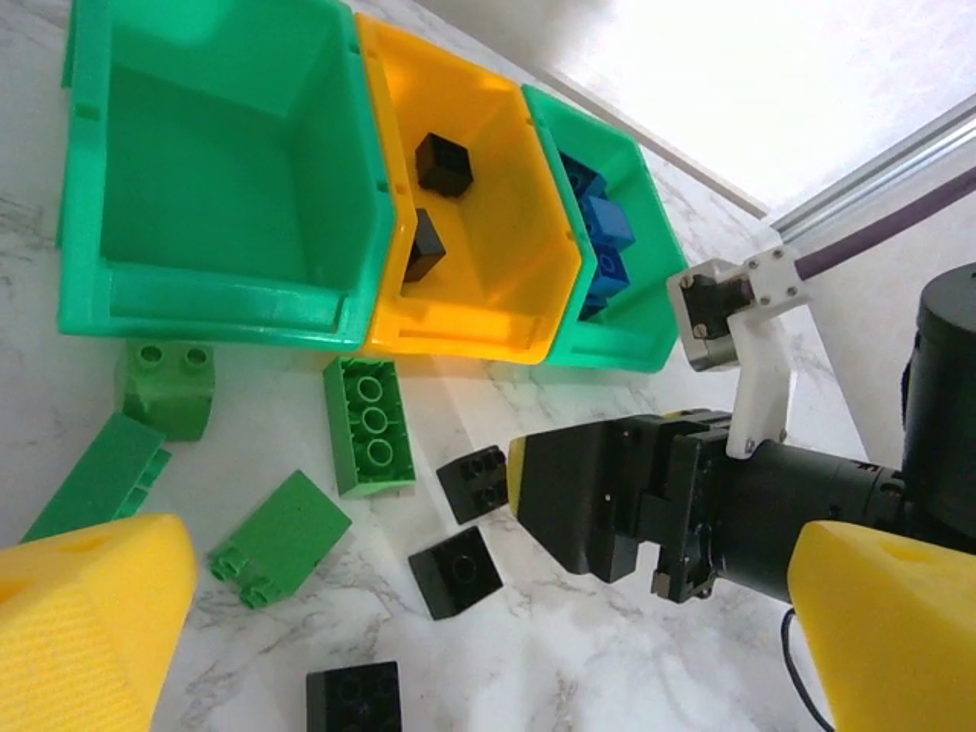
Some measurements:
Toward the green lego at <368, 423>: must the glossy square blue brick at <607, 227> shift left or right in the frame? left
Considering only the image's vertical axis, to reach the long green brick at <107, 487>, which way does the orange-yellow bin at <424, 98> need to move? down
Which side of the image would the glossy square blue brick at <607, 227> move toward on its way to the long green brick at <107, 487>, the left or the right? left
Horizontal direction for moving the orange-yellow bin at <424, 98> to the glossy square blue brick at <607, 227>? (left/right) right
